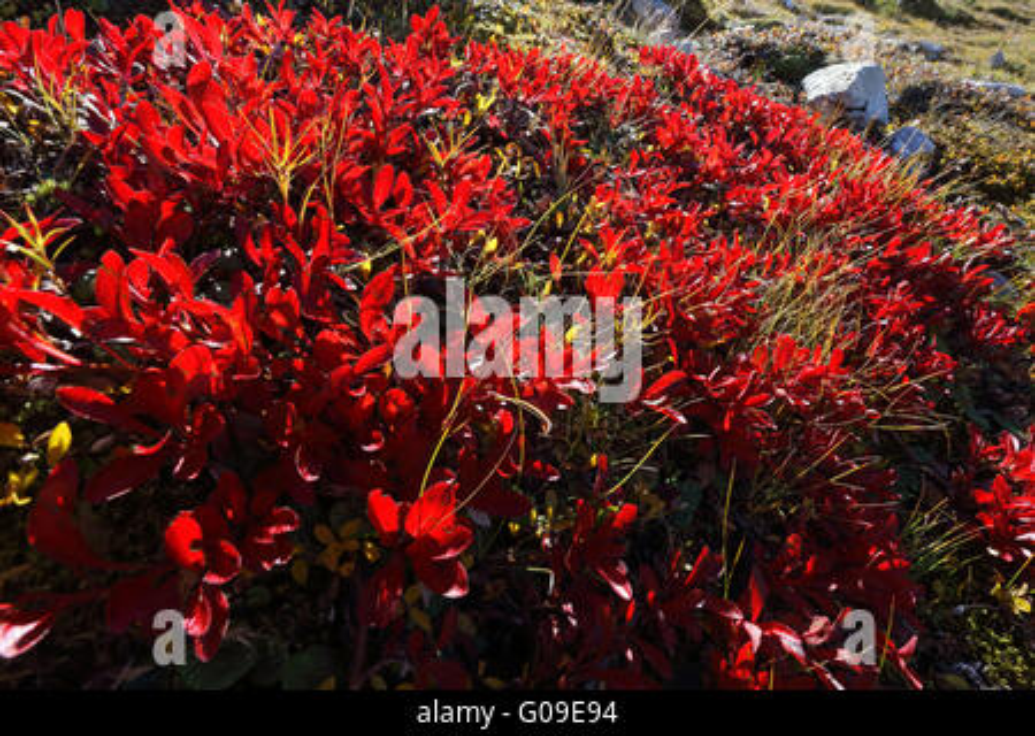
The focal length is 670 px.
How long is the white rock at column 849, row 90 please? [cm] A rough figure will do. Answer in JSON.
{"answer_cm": 20}
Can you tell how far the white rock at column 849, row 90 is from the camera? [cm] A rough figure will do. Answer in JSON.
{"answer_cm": 157}
